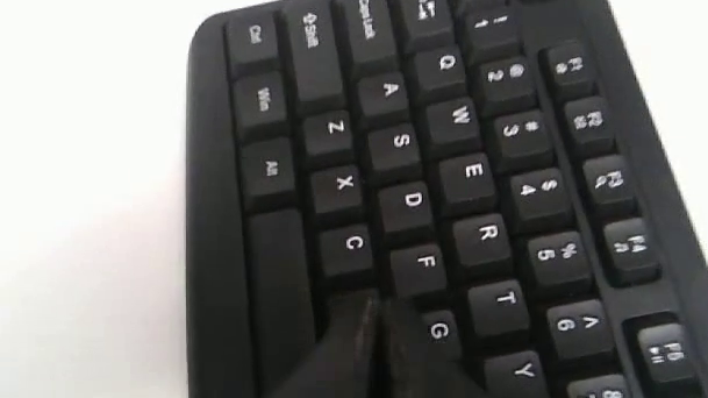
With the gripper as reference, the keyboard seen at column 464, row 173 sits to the right.
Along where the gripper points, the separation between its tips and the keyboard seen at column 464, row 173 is 5.8 cm.
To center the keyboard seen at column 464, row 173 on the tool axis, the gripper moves 2.6 cm right and 2.5 cm up.
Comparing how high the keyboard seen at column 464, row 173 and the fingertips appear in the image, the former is higher.
